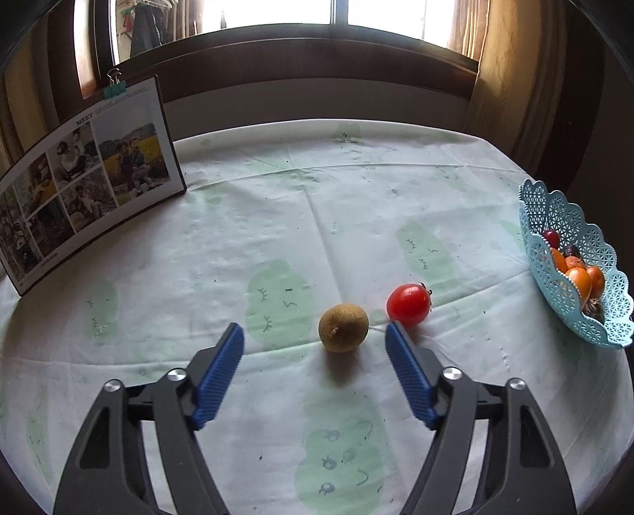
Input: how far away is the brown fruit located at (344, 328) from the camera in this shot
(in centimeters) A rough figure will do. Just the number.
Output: 12
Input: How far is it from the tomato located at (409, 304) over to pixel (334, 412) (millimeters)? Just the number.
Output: 73
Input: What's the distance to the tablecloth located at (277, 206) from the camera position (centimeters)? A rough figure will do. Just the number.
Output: 21
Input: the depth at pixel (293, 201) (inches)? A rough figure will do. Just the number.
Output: 9
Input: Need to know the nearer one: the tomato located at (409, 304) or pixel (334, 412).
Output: pixel (334, 412)
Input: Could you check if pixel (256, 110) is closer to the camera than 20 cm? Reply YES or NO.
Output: NO
